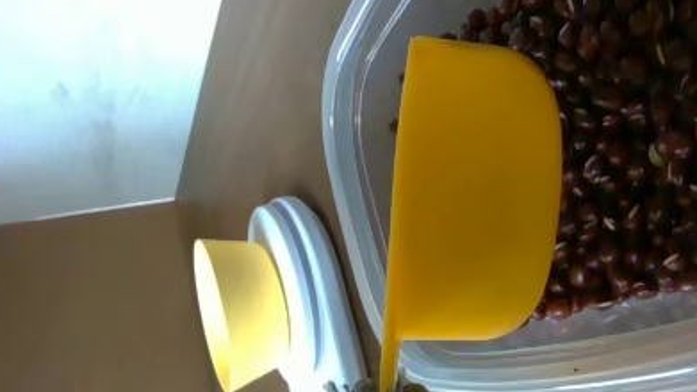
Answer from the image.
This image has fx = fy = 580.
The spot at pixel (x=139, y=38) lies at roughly 68.7cm from the camera.
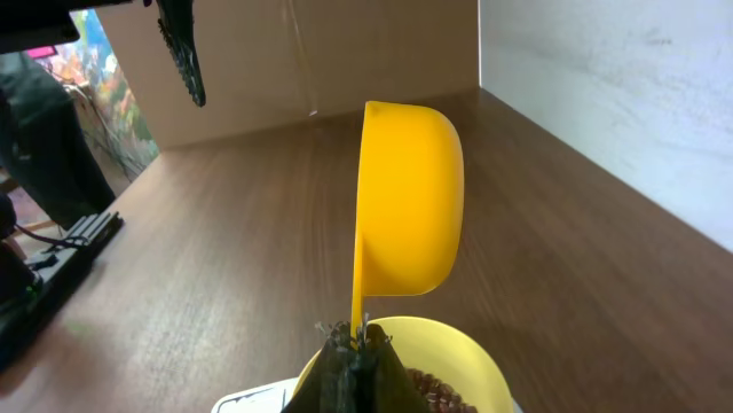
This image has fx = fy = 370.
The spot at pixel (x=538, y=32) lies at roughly 62.0cm from the camera.
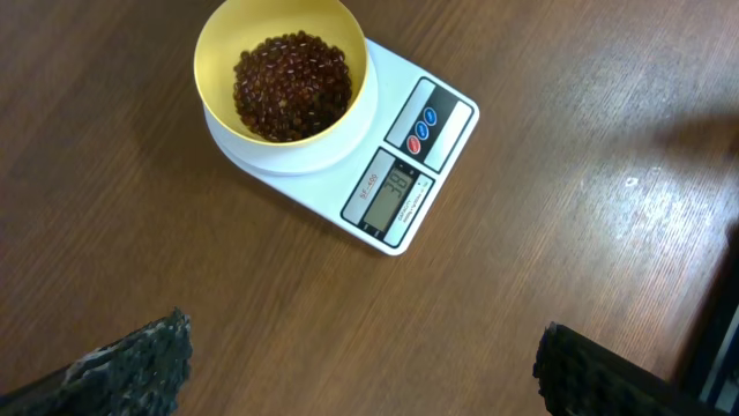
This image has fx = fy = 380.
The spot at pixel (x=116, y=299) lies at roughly 31.6cm from the camera.
